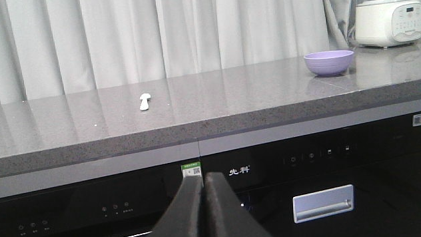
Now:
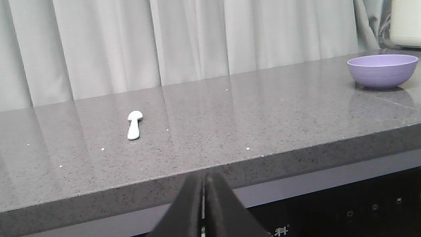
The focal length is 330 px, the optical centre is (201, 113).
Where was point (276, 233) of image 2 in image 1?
[241, 171]
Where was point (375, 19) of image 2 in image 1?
[344, 23]
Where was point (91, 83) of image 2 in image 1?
[110, 75]
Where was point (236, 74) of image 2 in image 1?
[227, 68]
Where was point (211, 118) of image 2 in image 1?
[200, 97]
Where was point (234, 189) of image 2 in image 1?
[210, 138]
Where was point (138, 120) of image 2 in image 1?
[148, 99]
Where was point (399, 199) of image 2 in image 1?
[329, 150]
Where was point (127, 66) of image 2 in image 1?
[139, 62]
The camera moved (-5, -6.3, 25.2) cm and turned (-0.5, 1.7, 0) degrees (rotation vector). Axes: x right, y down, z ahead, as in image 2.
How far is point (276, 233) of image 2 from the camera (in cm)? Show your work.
In image 1: (241, 171)
Lens distortion: small
Without the rotation = (241, 171) rotated by (0.5, -1.7, 0) degrees = (231, 168)
Disparity in y = 168 − 233 = -65 px
Pixels from centre = 168 − 113 = 55 px
Depth = (focal length × move down − pixels from centre × move ahead) / disparity = (330 × (-6.3) − 55 × 25.2) / (-65) = (-2079 − 1386) / (-65) = -3465 / (-65) = 53.3 cm
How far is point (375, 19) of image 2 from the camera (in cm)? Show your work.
In image 1: (344, 23)
Lens distortion: small
Without the rotation = (344, 23) rotated by (0.5, -1.7, 0) degrees = (333, 21)
Disparity in x = 333 − 375 = -42 px
Pixels from centre = 333 − 201 = 132 px
Depth = (focal length × move right − pixels from centre × move ahead) / disparity = (330 × (-5) − 132 × 25.2) / (-42) = (-1650 − 3326.4) / (-42) = -4976.4 / (-42) = 118.5 cm
